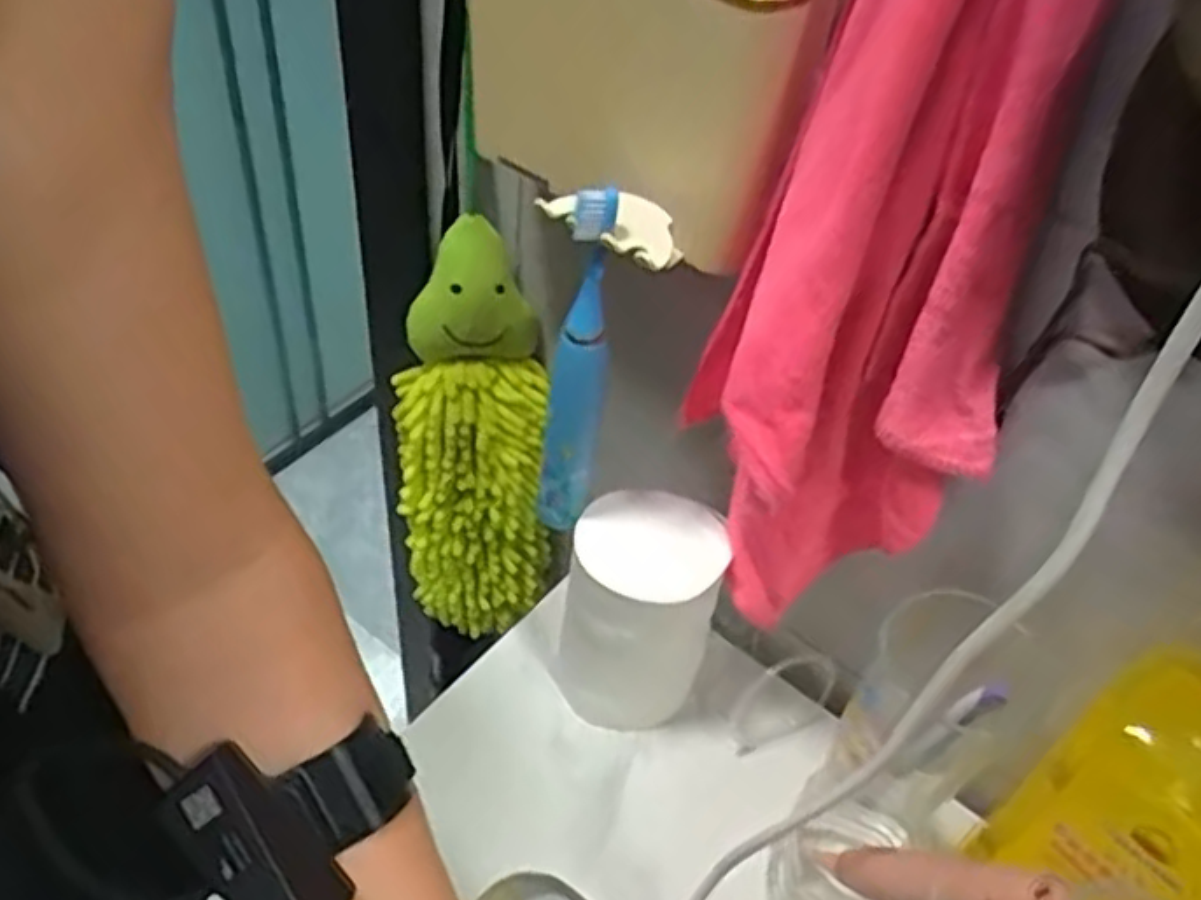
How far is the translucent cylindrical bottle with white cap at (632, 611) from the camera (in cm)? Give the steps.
Opposite edges: (665, 492), (600, 728)
Actual size ~ 13.3 cm
Apparent size = sqrt((665 - 600)**2 + (728 - 492)**2) = 245 px
Focal length ~ 1010 px
Depth = focal length * actual size / apparent size = 1010 * 13.3 / 245 = 54.8 cm
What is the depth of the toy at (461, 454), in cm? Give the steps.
Opposite edges: (466, 213), (474, 642)
Actual size ~ 28.1 cm
Apparent size = sqrt((474 - 466)**2 + (642 - 213)**2) = 429 px
Depth = focal length * actual size / apparent size = 1010 * 28.1 / 429 = 66.2 cm
